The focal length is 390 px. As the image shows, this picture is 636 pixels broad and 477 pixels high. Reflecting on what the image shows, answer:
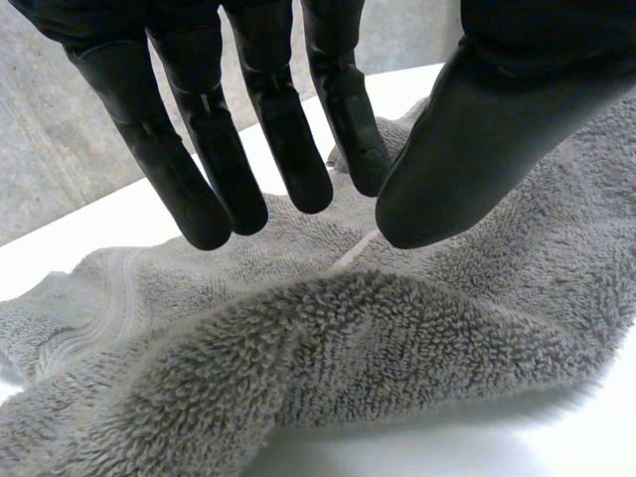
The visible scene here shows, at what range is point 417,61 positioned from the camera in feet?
3.564

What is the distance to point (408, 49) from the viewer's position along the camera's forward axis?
3.449 feet

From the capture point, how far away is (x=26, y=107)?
0.537m

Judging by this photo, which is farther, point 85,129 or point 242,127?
point 242,127

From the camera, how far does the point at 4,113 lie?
0.523 meters

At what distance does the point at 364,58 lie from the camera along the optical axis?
94.9 cm

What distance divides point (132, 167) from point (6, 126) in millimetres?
168

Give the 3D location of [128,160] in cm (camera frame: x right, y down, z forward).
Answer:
(-31.2, -13.4, 63.7)

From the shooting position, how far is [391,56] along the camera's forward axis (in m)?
1.012

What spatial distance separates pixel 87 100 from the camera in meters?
0.584

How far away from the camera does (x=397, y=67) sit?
1039mm

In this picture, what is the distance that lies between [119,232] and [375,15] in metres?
0.813

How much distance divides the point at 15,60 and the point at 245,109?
1.179 feet

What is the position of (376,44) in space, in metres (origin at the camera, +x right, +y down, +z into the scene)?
(0.143, -0.493, 0.968)

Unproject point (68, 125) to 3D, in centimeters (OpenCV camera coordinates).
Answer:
(-37.2, -17.2, 57.3)

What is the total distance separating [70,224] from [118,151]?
0.478ft

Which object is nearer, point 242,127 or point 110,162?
point 110,162

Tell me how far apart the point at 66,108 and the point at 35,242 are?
20.4 centimetres

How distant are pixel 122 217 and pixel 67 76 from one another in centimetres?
23.7

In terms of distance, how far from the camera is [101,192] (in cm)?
61.6
